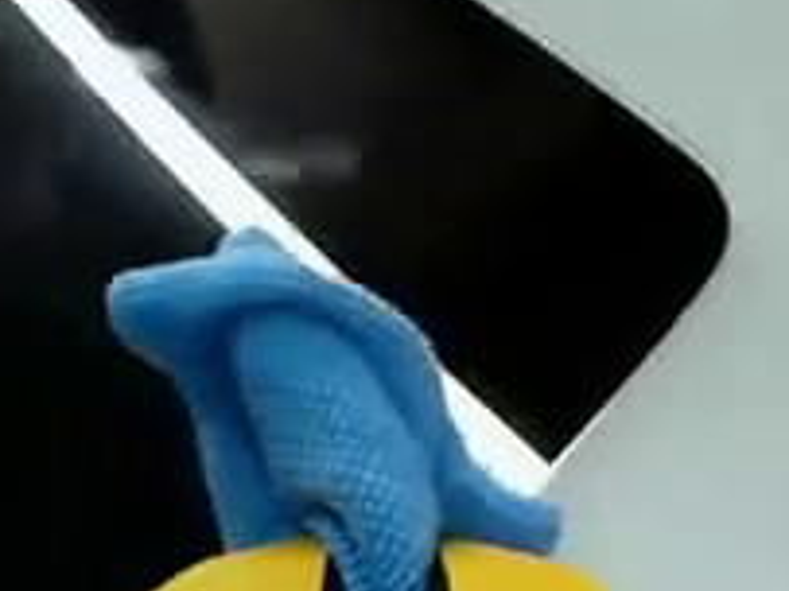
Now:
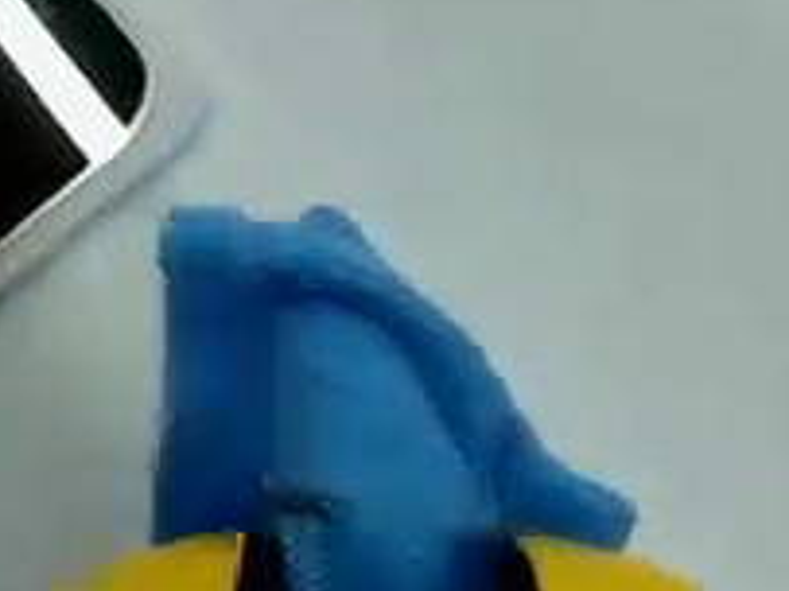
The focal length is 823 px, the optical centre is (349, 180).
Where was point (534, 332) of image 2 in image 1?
out of view
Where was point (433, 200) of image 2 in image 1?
out of view
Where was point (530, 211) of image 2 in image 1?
out of view
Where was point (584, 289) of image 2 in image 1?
out of view
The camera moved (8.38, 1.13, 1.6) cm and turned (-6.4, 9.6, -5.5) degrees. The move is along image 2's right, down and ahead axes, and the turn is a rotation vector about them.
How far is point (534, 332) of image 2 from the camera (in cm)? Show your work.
Same point in image 1: out of view, so can't triangulate
Estimated depth ≈ 14.2 cm
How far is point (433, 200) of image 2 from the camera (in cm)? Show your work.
Same point in image 1: out of view, so can't triangulate
Estimated depth ≈ 14.9 cm
